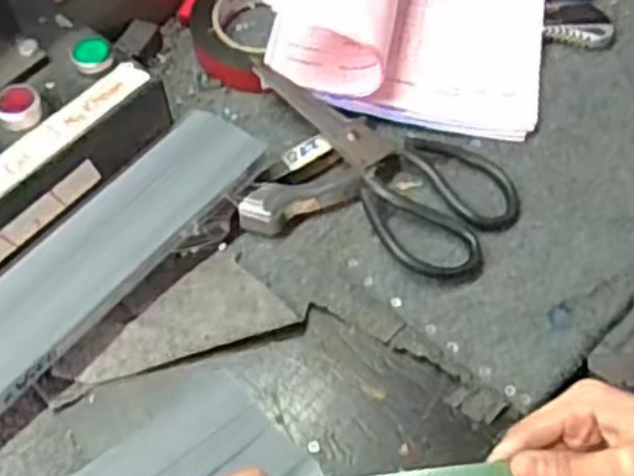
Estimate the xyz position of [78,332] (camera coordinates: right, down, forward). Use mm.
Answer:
(-149, 59, 501)

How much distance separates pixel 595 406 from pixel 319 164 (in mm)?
263

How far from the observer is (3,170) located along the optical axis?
0.50m

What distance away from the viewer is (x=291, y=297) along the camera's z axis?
536 mm

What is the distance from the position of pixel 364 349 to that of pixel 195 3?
0.31 metres

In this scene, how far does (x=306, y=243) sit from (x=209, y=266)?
0.225 feet

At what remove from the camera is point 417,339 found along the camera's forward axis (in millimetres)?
521

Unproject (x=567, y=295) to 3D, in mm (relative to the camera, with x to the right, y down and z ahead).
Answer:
(158, 38, 534)

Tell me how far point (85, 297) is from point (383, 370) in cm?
19.2

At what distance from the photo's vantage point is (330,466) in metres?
0.48

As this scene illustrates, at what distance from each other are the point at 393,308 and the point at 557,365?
0.345 ft

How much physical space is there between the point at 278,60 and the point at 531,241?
224 mm

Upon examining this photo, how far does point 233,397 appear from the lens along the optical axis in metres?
0.48

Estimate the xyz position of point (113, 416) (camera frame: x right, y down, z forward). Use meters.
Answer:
(-0.127, 0.111, 0.498)

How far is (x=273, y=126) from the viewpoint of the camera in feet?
2.02

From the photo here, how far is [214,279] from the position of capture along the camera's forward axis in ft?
1.76

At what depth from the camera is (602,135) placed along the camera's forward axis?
1.987 feet

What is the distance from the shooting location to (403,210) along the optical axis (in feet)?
1.87
